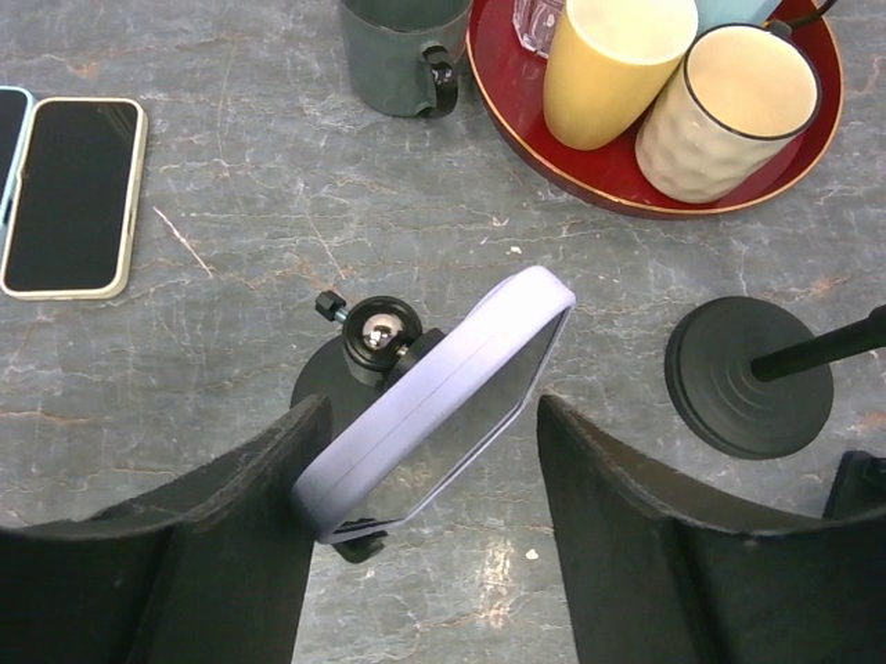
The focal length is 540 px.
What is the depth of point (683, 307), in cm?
38.3
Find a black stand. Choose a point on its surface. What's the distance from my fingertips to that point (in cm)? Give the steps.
Where the fingertips would meet: pixel (433, 408), depth: about 14.9 cm
Black stand: pixel (749, 379), depth: about 35.0 cm
Ahead = object depth - fingertip depth = 35.0 - 14.9 = 20.1 cm
Right of the fingertips: about 20.3 cm
Down from the fingertips: about 1.0 cm
Distance = sqrt(ahead^2 + right^2 + down^2) = sqrt(20.1^2 + 20.3^2 + 1.0^2) = 28.6 cm
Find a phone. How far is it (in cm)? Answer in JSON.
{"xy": [75, 204], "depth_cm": 36.1}
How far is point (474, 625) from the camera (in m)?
0.314
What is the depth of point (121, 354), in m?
0.344
